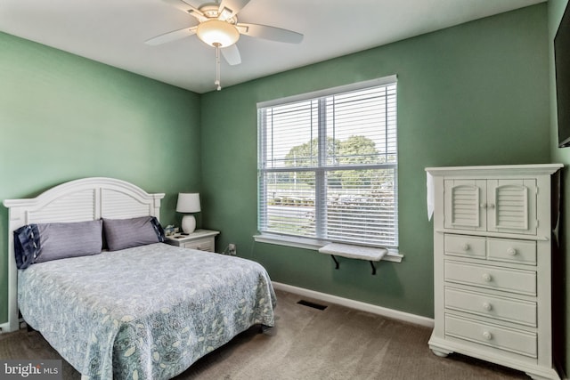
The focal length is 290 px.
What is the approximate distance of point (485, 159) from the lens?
2.38m

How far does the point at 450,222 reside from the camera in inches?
85.3

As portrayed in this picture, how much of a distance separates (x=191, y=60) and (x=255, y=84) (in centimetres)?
88

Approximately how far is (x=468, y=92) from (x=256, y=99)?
2346mm

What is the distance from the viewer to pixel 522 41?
225 centimetres

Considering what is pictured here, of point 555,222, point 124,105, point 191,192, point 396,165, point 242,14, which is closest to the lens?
point 555,222

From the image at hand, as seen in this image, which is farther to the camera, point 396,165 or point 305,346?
point 396,165

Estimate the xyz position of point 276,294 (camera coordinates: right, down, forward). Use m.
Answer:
(-0.10, 1.24, 3.46)

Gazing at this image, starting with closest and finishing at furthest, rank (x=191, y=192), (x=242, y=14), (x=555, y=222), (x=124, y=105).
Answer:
(x=555, y=222)
(x=242, y=14)
(x=124, y=105)
(x=191, y=192)

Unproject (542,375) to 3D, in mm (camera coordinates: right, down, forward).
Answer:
(1630, 1177, 1834)

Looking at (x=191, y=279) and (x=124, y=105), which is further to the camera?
(x=124, y=105)

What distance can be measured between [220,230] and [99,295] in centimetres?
234

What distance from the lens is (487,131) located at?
238cm

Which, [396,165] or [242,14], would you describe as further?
[396,165]

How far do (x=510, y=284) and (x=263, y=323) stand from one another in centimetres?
185

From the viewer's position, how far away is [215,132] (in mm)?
4191

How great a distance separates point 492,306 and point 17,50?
4.47 meters

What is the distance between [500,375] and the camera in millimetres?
1963

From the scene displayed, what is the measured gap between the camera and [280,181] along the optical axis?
3.64 metres

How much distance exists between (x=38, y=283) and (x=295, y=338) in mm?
2061

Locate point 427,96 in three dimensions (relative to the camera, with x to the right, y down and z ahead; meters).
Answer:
(1.29, -0.84, 2.62)

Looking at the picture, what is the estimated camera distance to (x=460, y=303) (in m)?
2.12

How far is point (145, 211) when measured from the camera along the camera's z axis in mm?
3582
